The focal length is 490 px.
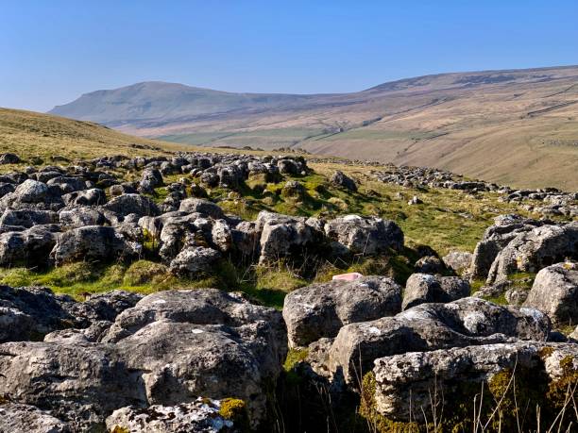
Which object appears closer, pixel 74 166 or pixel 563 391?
pixel 563 391

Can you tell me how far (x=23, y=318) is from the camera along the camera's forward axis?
1061 centimetres

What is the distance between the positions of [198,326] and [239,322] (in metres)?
2.48

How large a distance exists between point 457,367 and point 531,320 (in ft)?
15.9

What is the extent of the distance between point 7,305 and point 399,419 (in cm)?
887

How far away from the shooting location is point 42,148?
68250 millimetres

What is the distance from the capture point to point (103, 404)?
22.9 ft

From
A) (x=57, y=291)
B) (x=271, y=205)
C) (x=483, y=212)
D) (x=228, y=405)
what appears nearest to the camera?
(x=228, y=405)

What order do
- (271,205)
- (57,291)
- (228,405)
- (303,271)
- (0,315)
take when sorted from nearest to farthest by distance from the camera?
1. (228,405)
2. (0,315)
3. (57,291)
4. (303,271)
5. (271,205)

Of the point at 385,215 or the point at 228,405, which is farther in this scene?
the point at 385,215

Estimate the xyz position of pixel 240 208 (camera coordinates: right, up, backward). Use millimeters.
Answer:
(-3738, 653, -38031)

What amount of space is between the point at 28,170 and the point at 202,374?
148 feet

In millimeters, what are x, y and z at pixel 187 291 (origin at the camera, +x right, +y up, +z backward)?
(-2544, -1869, -12398)

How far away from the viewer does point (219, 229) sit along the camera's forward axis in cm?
2253

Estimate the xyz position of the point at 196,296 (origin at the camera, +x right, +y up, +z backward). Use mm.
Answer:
(-2221, -1937, -11938)

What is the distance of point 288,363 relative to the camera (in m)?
12.1

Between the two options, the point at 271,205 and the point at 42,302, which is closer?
the point at 42,302

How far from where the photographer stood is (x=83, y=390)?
23.0 ft

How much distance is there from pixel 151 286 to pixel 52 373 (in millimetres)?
12454

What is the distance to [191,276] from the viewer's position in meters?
19.8

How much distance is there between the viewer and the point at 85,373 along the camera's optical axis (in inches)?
282

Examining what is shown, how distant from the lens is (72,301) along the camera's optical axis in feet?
46.8

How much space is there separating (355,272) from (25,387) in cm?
1643
